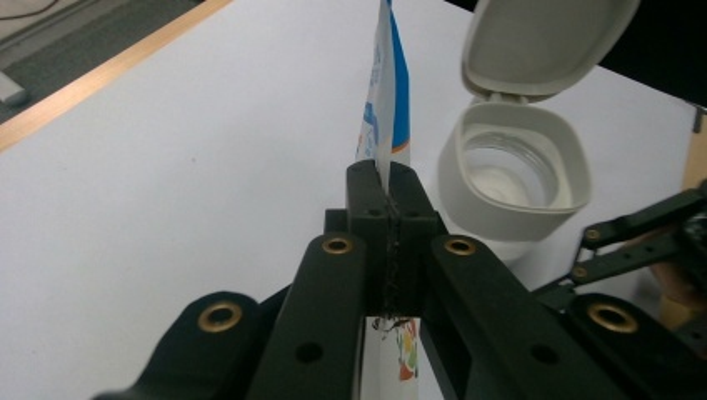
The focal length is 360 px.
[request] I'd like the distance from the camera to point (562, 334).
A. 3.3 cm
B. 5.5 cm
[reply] B.
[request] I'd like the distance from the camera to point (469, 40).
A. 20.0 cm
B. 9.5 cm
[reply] A.
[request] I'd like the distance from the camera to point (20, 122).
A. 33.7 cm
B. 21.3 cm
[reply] A.
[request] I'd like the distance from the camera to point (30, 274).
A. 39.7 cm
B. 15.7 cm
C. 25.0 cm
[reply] C.
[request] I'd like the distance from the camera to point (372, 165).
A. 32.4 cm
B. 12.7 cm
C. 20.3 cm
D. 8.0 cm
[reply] B.
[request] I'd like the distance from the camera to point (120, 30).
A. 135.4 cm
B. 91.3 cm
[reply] A.
